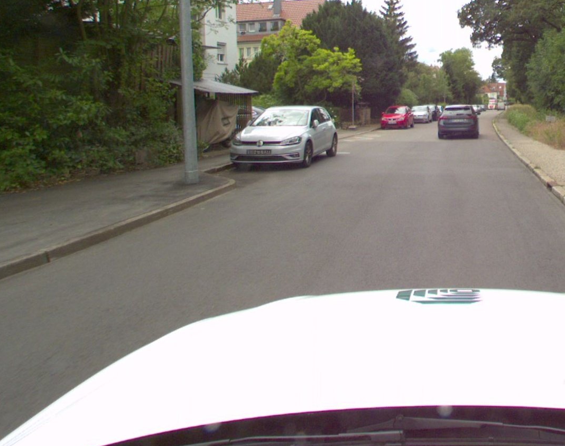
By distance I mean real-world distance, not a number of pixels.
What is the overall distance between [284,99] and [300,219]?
25436 millimetres

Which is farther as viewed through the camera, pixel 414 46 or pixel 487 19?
pixel 414 46

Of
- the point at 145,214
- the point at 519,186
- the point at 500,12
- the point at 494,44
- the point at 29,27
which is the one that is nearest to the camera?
the point at 145,214

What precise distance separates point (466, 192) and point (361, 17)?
92.7 feet

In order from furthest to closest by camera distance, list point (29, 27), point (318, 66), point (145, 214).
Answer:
point (318, 66), point (29, 27), point (145, 214)

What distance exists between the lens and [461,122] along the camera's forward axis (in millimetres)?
19561

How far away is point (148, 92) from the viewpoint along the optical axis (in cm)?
1558

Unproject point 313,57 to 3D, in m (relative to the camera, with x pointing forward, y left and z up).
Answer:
(28.40, -1.64, 8.94)

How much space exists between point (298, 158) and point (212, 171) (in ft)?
6.09

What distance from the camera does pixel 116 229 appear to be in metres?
6.94

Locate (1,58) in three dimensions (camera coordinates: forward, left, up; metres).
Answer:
(11.04, 5.05, 3.14)

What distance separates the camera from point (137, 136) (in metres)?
12.6

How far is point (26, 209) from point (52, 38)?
220 inches

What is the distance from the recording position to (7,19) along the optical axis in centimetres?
1106

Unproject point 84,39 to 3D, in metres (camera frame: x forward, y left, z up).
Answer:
(11.93, 4.05, 3.90)

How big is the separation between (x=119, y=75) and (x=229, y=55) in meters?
26.0

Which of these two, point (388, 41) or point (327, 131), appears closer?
point (327, 131)

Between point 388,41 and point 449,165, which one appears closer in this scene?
point 449,165

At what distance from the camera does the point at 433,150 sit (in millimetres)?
15688

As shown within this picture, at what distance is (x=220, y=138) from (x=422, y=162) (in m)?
6.69

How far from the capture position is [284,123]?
14.4 metres

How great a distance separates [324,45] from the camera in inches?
1352

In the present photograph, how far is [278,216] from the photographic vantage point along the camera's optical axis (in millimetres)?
7505
